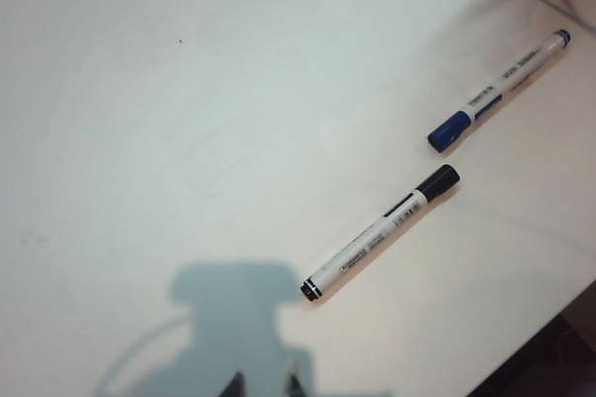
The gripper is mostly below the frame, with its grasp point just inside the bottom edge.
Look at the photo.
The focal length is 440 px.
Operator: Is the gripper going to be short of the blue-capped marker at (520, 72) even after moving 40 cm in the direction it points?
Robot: No
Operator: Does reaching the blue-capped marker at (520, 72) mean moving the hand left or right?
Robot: Right
